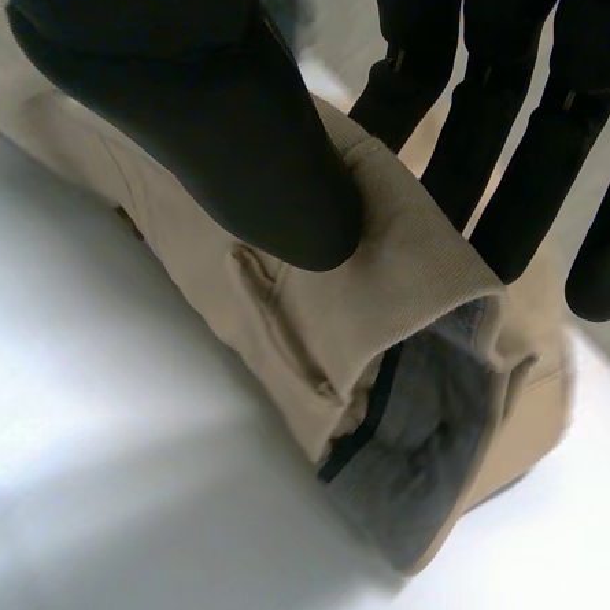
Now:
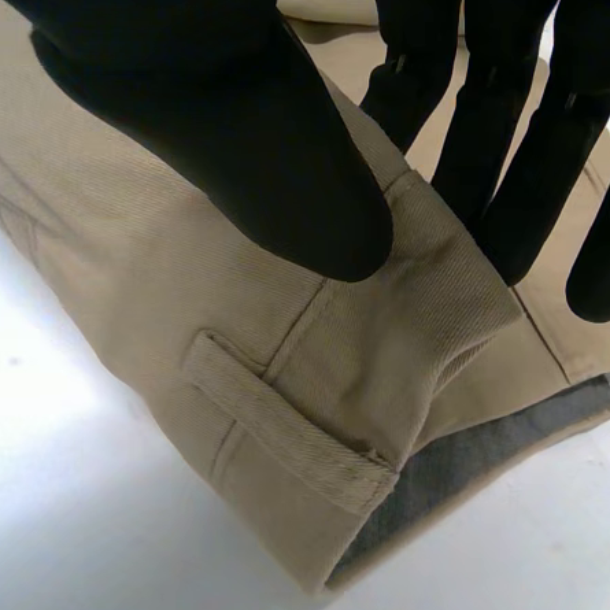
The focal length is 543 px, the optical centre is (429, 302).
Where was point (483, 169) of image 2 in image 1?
moved
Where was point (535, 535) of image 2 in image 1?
out of view
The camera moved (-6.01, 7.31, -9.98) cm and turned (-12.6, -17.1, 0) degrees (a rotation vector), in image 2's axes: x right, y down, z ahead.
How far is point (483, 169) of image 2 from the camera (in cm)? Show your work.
Same point in image 1: it moved, so can't triangulate
Depth ≈ 13.7 cm
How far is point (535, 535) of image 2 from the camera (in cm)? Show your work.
Same point in image 1: out of view, so can't triangulate
Depth ≈ 19.4 cm
